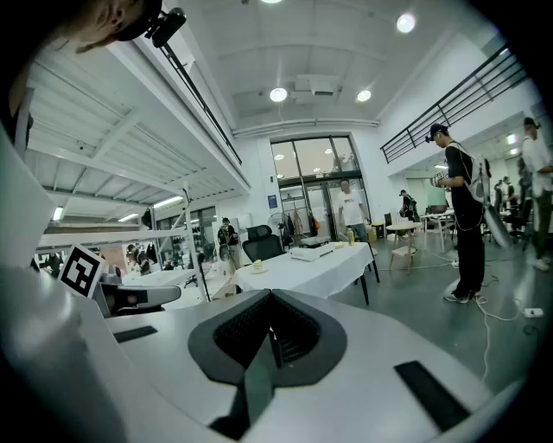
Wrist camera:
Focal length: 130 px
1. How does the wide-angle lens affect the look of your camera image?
The image has strong fisheye distortion, with curved lines and dark corners.
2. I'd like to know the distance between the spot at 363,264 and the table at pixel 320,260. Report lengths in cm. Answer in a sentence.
The vector from the spot at 363,264 to the table at pixel 320,260 has a length of 41 cm.
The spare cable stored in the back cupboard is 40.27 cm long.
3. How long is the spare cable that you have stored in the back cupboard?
The spare cable is 40.27 cm long.
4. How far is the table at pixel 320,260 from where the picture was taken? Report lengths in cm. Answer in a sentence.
The camera sees the table at pixel 320,260 at a depth of 94 cm.
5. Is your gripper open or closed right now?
I can't tell for certain from this view whether my gripper is open or closed.
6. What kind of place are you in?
A large indoor workspace or lab
